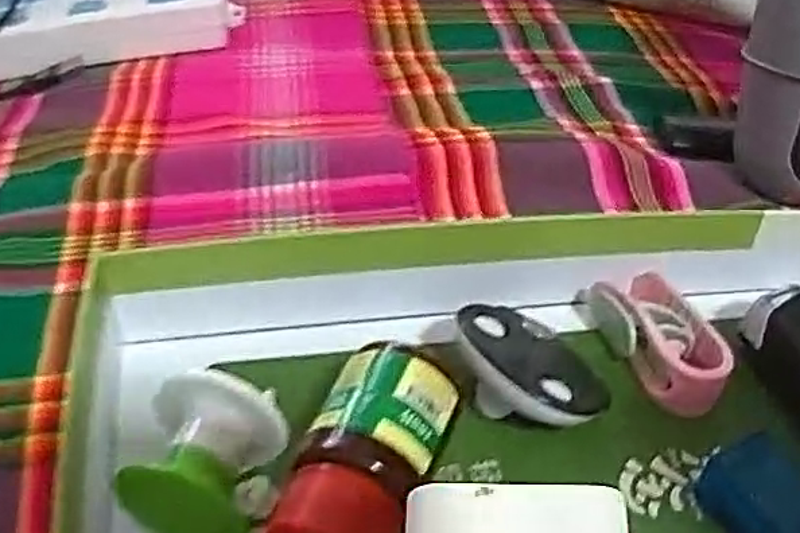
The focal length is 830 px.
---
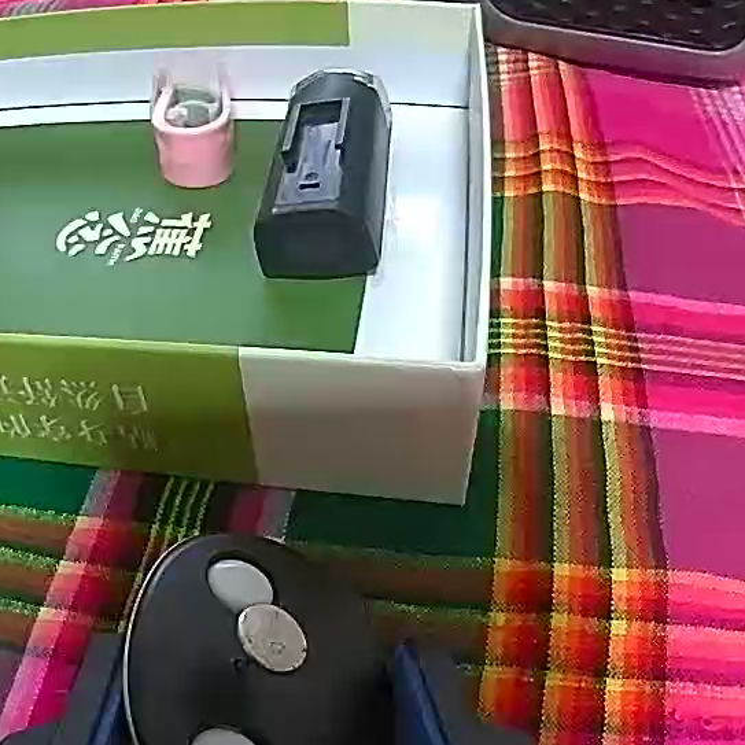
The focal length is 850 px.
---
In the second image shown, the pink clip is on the left.
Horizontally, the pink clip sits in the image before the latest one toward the right.
